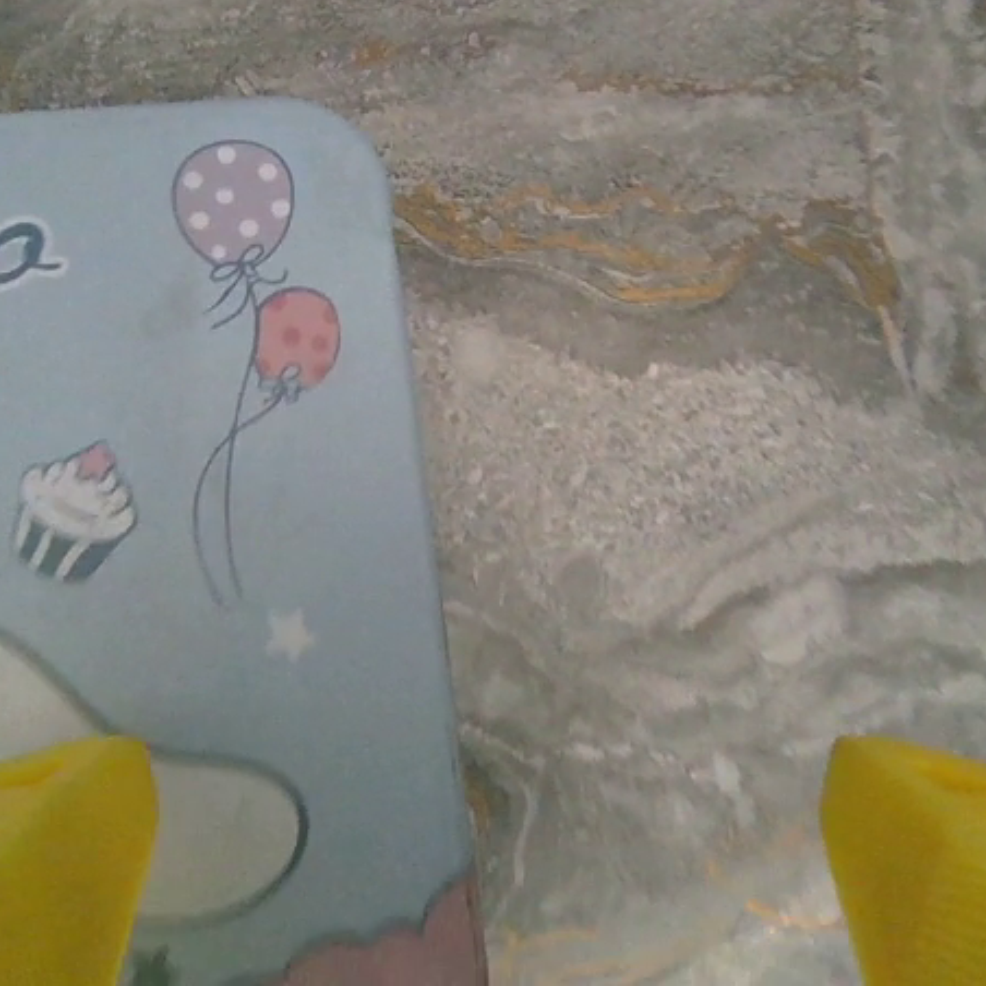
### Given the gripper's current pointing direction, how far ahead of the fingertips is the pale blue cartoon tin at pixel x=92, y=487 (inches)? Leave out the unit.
0.9

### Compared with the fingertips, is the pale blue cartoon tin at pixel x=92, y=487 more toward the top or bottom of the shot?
top

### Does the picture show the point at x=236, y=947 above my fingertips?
no

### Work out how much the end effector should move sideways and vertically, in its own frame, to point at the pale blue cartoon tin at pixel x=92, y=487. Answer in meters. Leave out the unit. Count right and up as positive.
-0.048, 0.024

